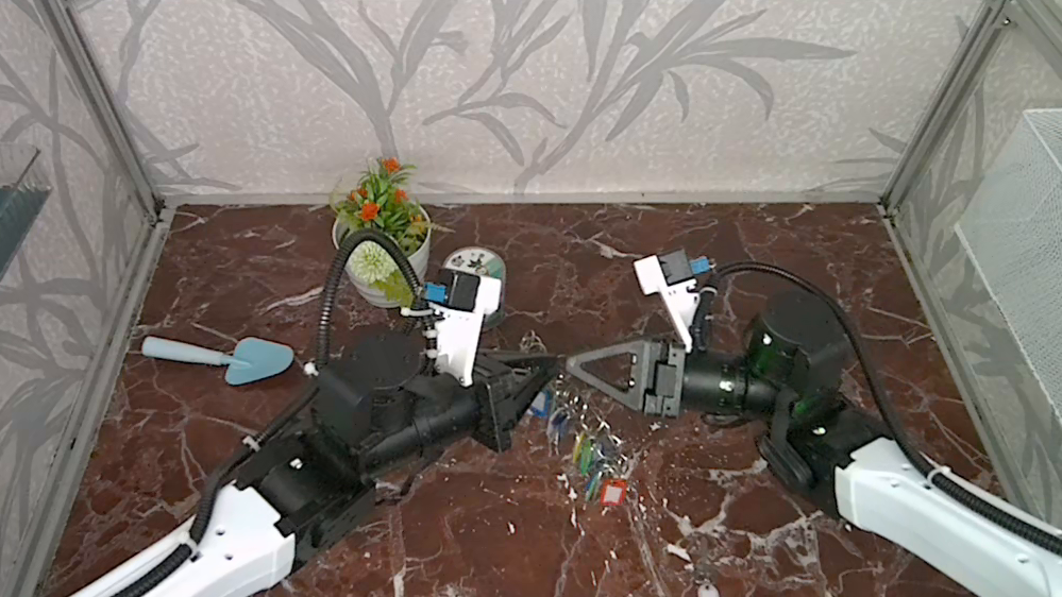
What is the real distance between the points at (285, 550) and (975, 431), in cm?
88.8
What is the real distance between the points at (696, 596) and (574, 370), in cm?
33.5
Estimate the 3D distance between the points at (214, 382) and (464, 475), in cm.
35.5
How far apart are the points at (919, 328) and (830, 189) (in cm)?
29.0
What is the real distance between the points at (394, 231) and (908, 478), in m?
0.658
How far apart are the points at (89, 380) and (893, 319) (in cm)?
113.0
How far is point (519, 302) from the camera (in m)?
1.115
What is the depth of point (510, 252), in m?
1.178
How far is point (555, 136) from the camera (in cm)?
120.0
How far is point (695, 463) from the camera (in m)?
0.959
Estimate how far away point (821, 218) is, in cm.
123.0
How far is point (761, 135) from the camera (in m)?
1.205
